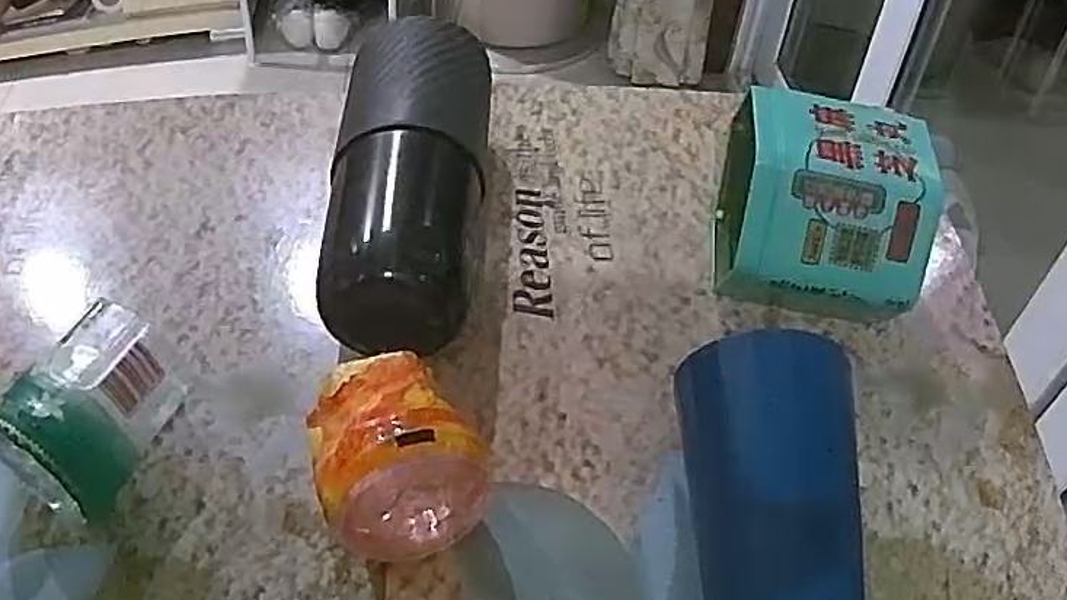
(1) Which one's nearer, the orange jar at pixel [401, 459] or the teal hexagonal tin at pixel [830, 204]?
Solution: orange jar
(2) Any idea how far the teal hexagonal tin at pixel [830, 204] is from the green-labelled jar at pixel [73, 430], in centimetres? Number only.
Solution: 33.2
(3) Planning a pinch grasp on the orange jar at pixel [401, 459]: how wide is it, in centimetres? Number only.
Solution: 6.3
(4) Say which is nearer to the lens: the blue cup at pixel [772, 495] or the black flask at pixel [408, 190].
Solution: blue cup
